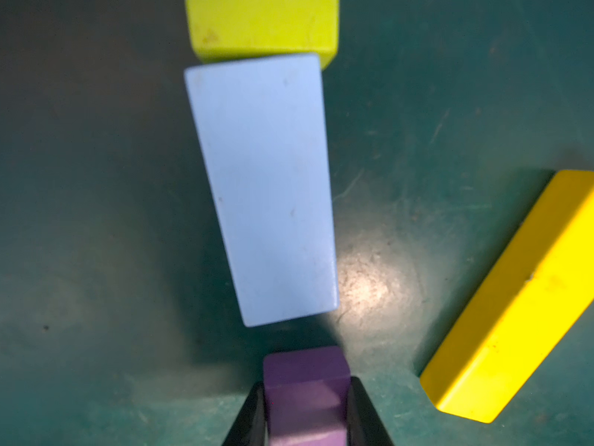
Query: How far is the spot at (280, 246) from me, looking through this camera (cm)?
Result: 6.4 cm.
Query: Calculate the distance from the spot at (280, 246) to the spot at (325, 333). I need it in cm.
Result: 4.4 cm.
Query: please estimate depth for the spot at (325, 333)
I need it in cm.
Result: 9.0 cm.
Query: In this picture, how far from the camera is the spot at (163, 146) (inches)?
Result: 2.7 in.
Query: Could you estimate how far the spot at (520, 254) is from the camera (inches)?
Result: 3.2 in.
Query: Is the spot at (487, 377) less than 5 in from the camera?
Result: Yes.
